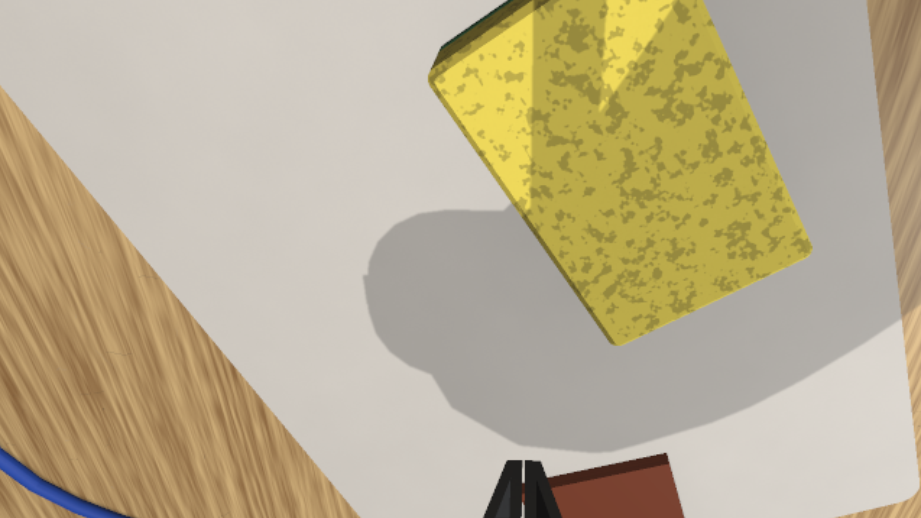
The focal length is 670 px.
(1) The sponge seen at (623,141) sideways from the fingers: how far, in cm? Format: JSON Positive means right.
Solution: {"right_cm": 2.6}
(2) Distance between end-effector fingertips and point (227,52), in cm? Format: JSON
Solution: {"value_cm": 15.2}
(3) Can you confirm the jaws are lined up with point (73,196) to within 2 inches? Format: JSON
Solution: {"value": false}
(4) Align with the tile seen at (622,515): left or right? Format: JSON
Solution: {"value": "right"}
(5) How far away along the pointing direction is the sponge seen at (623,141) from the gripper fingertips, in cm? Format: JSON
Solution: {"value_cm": 8.2}
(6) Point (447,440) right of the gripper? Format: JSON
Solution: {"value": false}
